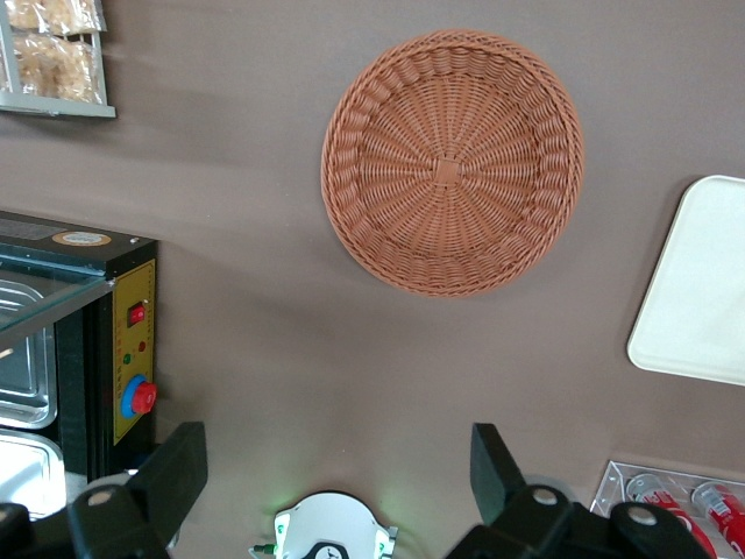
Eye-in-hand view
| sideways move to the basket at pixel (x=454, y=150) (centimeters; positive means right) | +10.9 |
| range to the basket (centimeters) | 53.9 |
